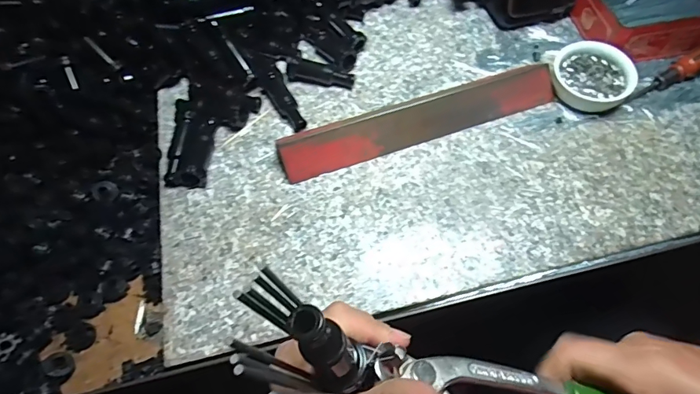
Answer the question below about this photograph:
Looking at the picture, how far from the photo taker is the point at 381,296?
0.335m

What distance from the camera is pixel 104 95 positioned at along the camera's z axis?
0.436 metres

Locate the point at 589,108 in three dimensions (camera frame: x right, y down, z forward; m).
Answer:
(0.222, -0.082, 0.398)

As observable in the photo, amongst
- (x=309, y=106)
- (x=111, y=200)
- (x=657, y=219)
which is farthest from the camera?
(x=309, y=106)

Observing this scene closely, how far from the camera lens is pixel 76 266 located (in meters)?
0.384

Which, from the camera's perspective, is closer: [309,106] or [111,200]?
[111,200]

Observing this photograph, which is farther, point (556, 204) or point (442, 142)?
point (442, 142)

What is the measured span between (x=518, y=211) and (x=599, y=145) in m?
0.109

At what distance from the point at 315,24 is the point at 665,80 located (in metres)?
0.351

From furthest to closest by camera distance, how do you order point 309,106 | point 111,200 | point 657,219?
point 309,106, point 111,200, point 657,219

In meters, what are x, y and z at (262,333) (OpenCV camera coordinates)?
(-0.063, 0.098, 0.328)

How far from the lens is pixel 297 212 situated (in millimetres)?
375

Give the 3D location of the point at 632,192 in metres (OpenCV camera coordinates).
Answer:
(0.241, -0.004, 0.366)

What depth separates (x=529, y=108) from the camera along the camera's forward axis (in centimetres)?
41.9

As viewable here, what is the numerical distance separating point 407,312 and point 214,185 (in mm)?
195

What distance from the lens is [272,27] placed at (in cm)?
46.5

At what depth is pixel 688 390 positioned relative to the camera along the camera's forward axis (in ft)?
0.661

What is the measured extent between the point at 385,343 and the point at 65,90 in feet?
1.237

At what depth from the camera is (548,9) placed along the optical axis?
0.450 meters

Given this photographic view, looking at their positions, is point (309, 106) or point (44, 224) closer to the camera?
point (44, 224)

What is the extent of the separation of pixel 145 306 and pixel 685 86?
1.746ft

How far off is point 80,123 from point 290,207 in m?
0.213

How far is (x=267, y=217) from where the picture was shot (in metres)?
0.375
